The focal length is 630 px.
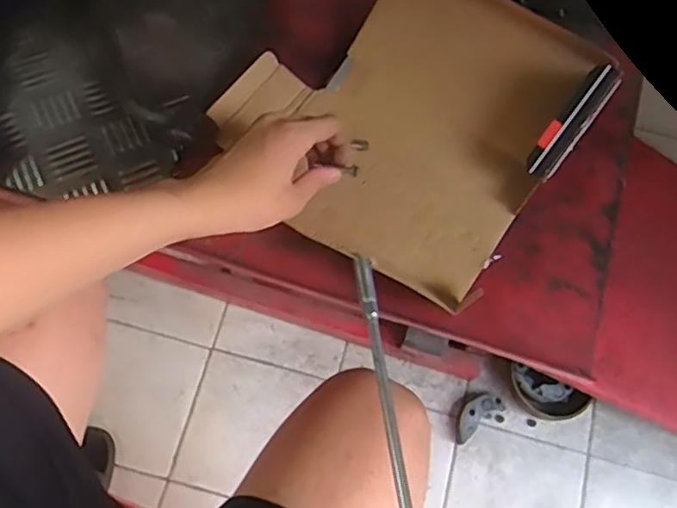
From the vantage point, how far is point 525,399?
93.5 centimetres

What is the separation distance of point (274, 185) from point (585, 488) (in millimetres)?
735

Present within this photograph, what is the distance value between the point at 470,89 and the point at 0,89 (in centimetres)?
41.3

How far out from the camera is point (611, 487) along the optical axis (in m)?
0.921

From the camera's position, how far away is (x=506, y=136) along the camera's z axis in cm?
54.8

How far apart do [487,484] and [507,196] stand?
1.752ft

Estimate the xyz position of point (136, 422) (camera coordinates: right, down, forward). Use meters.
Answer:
(-0.298, 0.249, 0.933)

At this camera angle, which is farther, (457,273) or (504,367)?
(504,367)

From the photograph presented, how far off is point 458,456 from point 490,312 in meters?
0.472

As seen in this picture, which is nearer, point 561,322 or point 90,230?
point 90,230

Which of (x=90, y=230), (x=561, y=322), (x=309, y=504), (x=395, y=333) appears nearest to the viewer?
(x=90, y=230)

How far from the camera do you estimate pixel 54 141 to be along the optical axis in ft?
1.819

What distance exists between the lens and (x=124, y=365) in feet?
3.122

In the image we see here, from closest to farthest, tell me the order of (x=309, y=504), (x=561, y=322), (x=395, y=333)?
(x=309, y=504) → (x=561, y=322) → (x=395, y=333)

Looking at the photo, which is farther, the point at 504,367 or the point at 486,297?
the point at 504,367

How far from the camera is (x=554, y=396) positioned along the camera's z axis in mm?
931

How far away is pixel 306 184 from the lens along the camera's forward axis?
0.486m

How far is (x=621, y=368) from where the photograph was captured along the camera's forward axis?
872 mm

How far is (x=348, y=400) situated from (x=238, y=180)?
0.205 meters

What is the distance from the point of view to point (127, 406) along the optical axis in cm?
93.9

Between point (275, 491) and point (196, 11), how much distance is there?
443mm

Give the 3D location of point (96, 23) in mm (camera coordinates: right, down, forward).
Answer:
(-227, -216, 593)

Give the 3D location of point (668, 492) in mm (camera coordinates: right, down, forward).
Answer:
(479, 345, 915)
